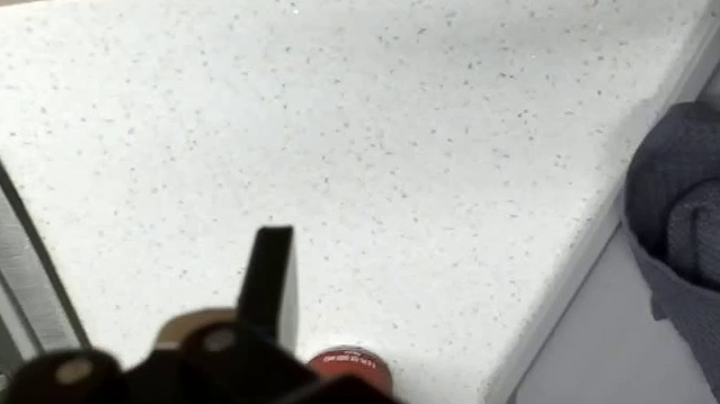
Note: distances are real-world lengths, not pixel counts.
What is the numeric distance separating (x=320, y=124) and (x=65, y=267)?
17.8 centimetres

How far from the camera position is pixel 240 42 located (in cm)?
38.6

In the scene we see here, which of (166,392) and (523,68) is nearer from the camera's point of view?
(166,392)

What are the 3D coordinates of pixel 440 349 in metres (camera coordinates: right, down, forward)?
(0.047, 0.087, 0.492)

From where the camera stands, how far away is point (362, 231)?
1.460ft

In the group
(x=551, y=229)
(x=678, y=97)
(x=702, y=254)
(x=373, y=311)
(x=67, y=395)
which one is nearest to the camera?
(x=67, y=395)

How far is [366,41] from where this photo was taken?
38.2cm

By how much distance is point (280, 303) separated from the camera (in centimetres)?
13.0

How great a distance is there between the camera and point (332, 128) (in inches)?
16.15

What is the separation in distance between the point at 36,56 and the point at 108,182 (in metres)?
0.08

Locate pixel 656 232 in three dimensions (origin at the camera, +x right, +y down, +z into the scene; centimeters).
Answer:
(14.4, 1.4, 39.9)

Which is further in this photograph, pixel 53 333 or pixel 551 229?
pixel 53 333

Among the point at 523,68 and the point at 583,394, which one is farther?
the point at 583,394

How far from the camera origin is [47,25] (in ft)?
1.27

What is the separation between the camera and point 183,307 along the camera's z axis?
1.590 feet

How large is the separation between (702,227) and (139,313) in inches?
12.34

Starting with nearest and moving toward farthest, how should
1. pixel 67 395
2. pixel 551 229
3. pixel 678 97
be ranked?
pixel 67 395 → pixel 678 97 → pixel 551 229

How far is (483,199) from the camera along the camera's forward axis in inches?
16.89

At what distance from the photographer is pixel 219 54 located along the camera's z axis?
390mm

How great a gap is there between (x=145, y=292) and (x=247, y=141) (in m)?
0.12

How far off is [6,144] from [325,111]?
0.17 metres

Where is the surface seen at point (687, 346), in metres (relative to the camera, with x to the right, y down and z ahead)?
(0.187, 0.082, 0.473)

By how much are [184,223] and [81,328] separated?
110 mm
